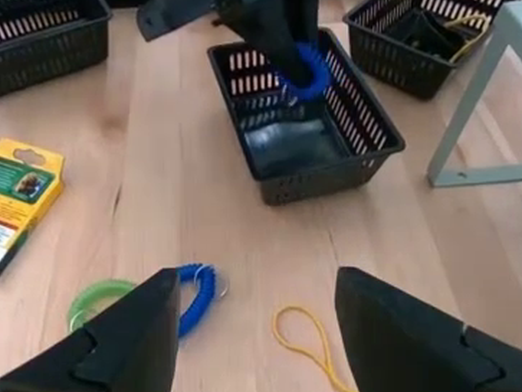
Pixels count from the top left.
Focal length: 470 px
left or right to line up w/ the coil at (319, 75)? right
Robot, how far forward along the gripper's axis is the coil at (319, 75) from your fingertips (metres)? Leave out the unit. 0.26
